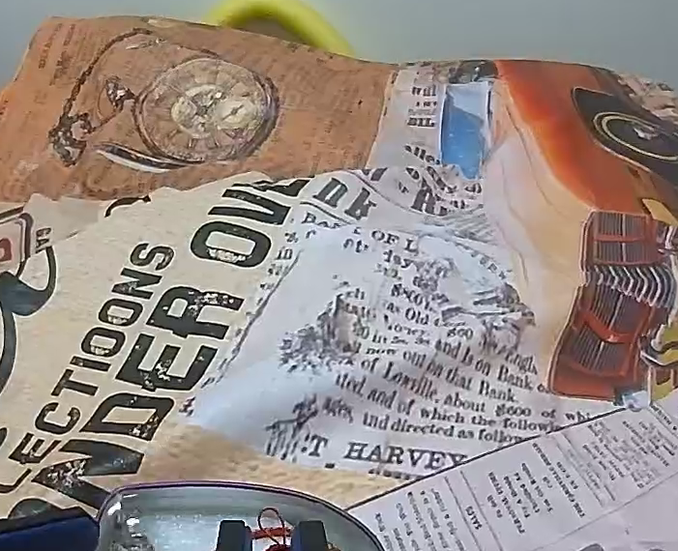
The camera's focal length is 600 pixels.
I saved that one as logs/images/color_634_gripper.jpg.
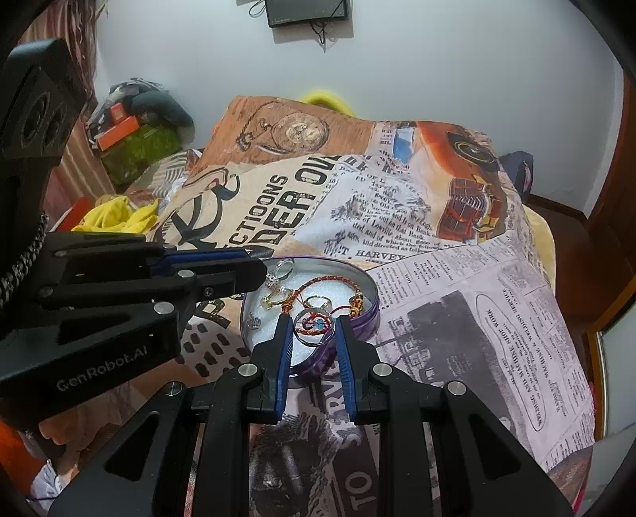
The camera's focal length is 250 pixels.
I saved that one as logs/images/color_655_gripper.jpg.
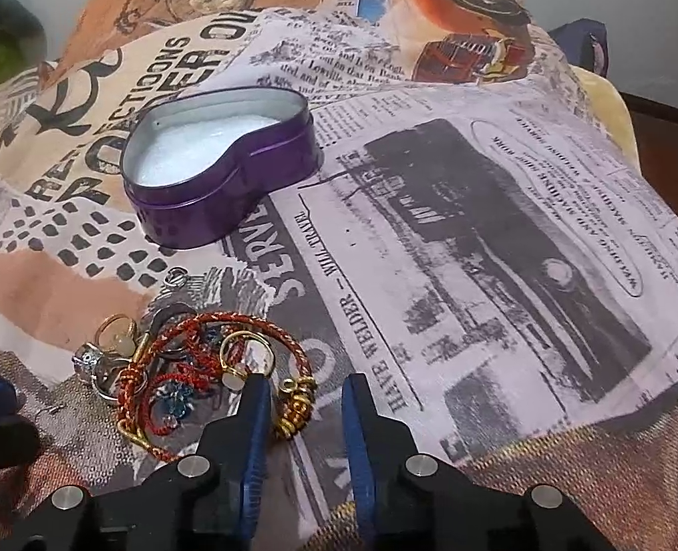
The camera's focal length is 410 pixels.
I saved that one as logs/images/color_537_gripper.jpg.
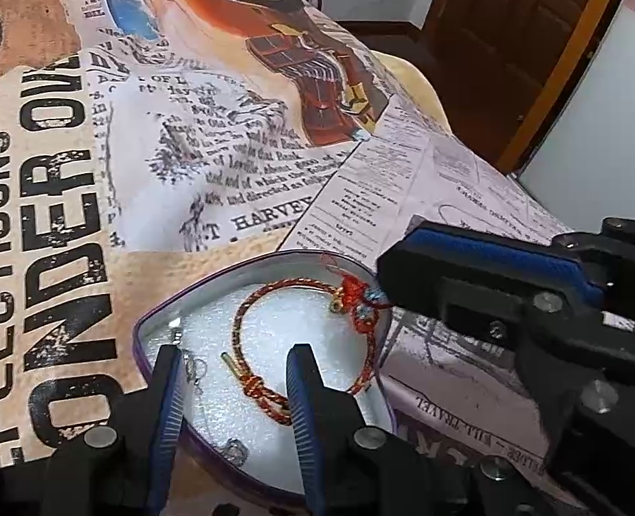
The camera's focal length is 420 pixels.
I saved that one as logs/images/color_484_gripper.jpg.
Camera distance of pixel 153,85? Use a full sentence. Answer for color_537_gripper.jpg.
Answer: From the lens, pixel 153,85 is about 27.8 cm away.
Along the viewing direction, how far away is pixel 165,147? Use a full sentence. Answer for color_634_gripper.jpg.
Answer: The distance between the lens and pixel 165,147 is 49.2 cm.
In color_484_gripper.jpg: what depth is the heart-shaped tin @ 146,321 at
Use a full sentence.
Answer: The z-distance from the camera to the heart-shaped tin @ 146,321 is 14.0 cm.
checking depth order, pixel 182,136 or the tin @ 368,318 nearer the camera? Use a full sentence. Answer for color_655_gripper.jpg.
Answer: In the depth comparison of pixel 182,136 and the tin @ 368,318, the closer one is the tin @ 368,318.
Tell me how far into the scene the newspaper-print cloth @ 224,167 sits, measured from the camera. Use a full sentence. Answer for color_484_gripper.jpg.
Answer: The z-distance from the camera to the newspaper-print cloth @ 224,167 is 22.2 cm.
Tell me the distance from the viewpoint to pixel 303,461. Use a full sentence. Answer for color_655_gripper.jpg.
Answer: The distance between the lens and pixel 303,461 is 11.3 cm.
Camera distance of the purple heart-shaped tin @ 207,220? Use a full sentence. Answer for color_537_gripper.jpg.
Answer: The camera is separated from the purple heart-shaped tin @ 207,220 by 16.9 cm.
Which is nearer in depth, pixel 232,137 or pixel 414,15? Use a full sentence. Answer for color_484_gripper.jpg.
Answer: Checking pixel 232,137 against pixel 414,15, the one with less depth is pixel 232,137.
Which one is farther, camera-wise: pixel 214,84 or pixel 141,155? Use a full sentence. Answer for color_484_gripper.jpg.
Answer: Of pixel 214,84 and pixel 141,155, the one sitting further away is pixel 214,84.
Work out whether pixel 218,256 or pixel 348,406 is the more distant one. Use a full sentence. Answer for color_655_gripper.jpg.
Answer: Of the pair pixel 218,256 and pixel 348,406, the one farther out is pixel 218,256.
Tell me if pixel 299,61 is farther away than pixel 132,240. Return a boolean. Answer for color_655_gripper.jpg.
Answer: True
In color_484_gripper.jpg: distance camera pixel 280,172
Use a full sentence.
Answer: Along the camera's viewing axis, pixel 280,172 is 25.6 cm out.
